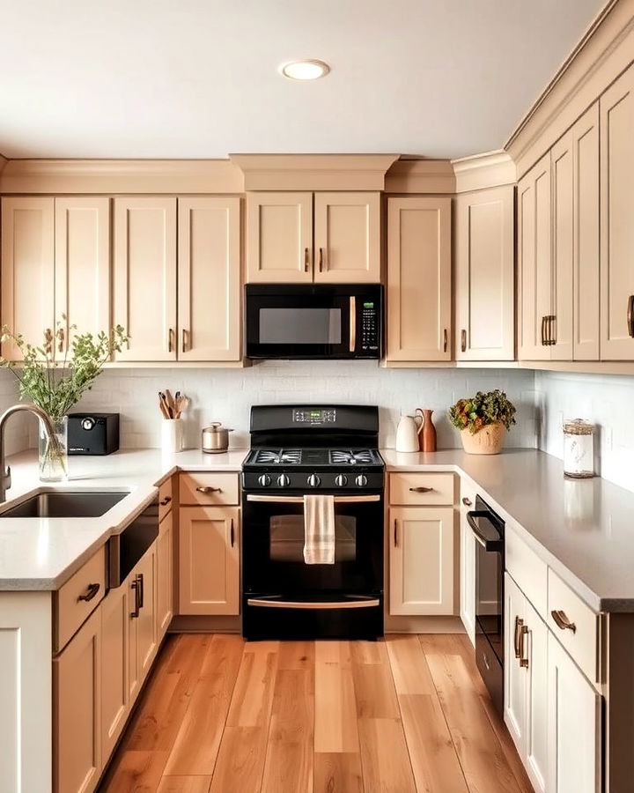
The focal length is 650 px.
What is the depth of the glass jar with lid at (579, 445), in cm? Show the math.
Opposite edges: (579, 419), (579, 478)
Actual size ≈ 25.4 cm
Apparent size = 478 - 419 = 59 px
Distance = focal length · actual size / apparent size = 650 · 25.4 / 59 = 279.8 cm
